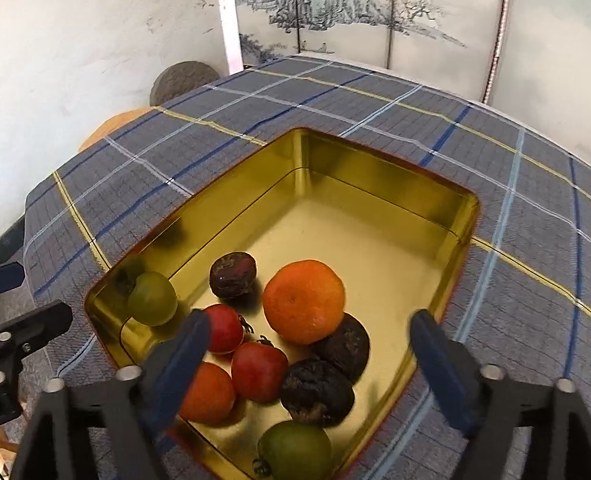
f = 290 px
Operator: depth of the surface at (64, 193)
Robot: Around 31.4 centimetres.
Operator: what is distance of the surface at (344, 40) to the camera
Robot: Around 104.2 centimetres.
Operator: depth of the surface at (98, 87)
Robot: Around 111.8 centimetres.
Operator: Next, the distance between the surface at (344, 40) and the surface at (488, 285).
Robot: Around 124.0 centimetres.
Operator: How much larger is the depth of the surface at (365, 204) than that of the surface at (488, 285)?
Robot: Around 6.1 centimetres.
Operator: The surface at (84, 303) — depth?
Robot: Around 14.7 centimetres.
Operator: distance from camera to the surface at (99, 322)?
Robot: Around 15.2 centimetres.
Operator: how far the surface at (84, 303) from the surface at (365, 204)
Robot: Around 23.3 centimetres.
